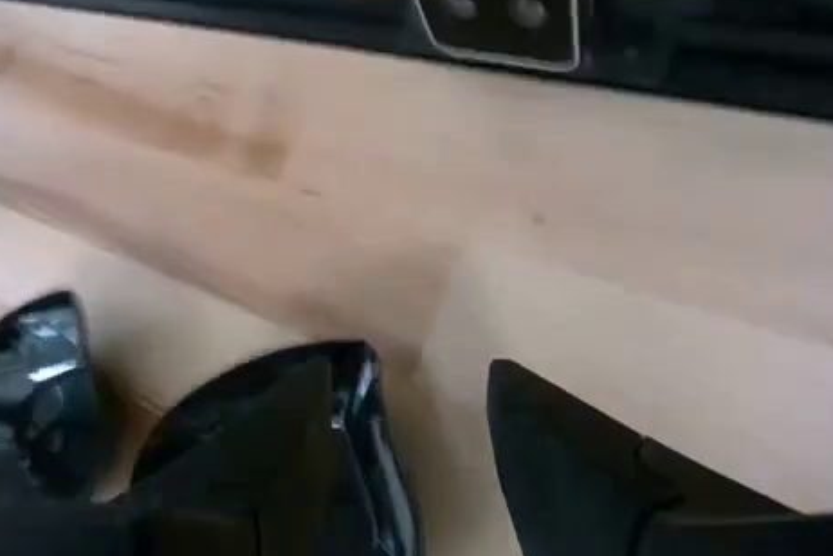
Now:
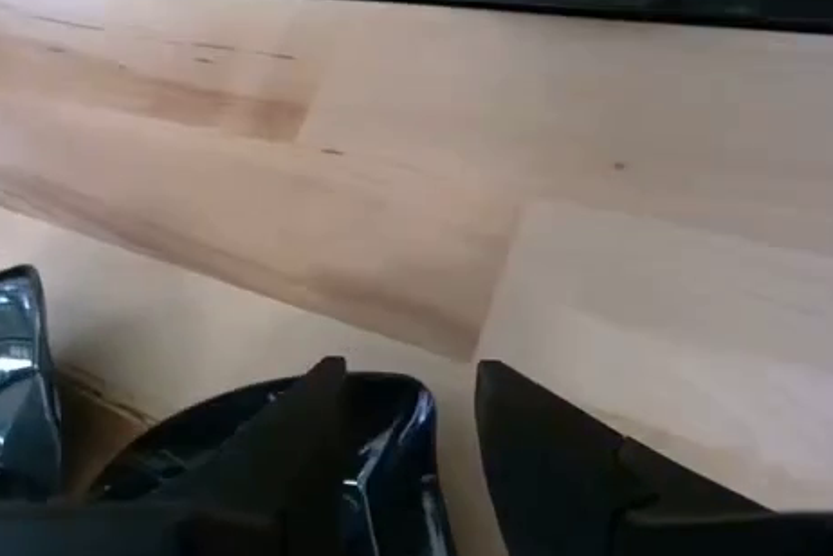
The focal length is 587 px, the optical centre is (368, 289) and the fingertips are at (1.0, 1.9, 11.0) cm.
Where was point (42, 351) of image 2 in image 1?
[82, 360]
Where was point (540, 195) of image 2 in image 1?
[473, 241]
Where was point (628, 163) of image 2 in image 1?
[545, 215]
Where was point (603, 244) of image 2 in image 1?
[520, 286]
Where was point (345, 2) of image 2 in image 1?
[323, 49]
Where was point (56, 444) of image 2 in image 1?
[100, 426]
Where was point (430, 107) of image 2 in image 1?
[390, 155]
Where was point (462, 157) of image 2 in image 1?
[414, 203]
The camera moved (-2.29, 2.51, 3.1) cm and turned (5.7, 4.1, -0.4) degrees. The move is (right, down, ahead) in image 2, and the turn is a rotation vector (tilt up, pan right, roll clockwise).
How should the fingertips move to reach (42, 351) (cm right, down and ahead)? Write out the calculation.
Match in image 1: (82, 360)
Lens distortion: small
Corrected for the turn = (82, 360) rotated by (-5.7, -4.1, 0.4) degrees = (22, 422)
Parallax in y = 422 − 351 = 71 px
Pixels from centre = 422 − 289 = 133 px
Depth = (focal length × move down − pixels from centre × move ahead) ÷ parallax = (587 × 2.51 − 133 × 3.1) ÷ 71 = (1473.37 − 412.3) ÷ 71 = 1061.07 ÷ 71 = 14.9 cm
Right of the camera = (x − centre x) × depth ÷ focal length = (42 − 368) × 14.9 ÷ 587 = -8.3 cm
Down from the camera = (y − centre y) × depth ÷ focal length = (351 − 289) × 14.9 ÷ 587 = 1.6 cm
Offset = (right, down, depth) − fingertips = (-8.3, 1.6, 14.9) − (1.0, 1.9, 11.0) = (-9.3, -0.3, 3.9) cm
Would closing now pinch that exact spot? no
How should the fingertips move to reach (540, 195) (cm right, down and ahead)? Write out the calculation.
Match in image 1: (473, 241)
Lens distortion: small
Corrected for the turn = (473, 241) rotated by (-5.7, -4.1, 0.4) degrees = (430, 300)
Parallax in x = 430 − 540 = -110 px
Pixels from centre = 430 − 368 = 62 px
Depth = (focal length × move right − pixels from centre × move ahead) ÷ parallax = (587 × (-2.29) − 62 × 3.1) ÷ (-110) = (-1344.23 − 192.2) ÷ (-110) = -1536.43 ÷ (-110) = 14.0 cm
Right of the camera = (x − centre x) × depth ÷ focal length = (540 − 368) × 14.0 ÷ 587 = 4.1 cm
Down from the camera = (y − centre y) × depth ÷ focal length = (195 − 289) × 14.0 ÷ 587 = -2.2 cm
Offset = (right, down, depth) − fingertips = (4.1, -2.2, 14.0) − (1.0, 1.9, 11.0) = (3.1, -4.1, 3.0) cm
Would closing now pinch that exact spot? no
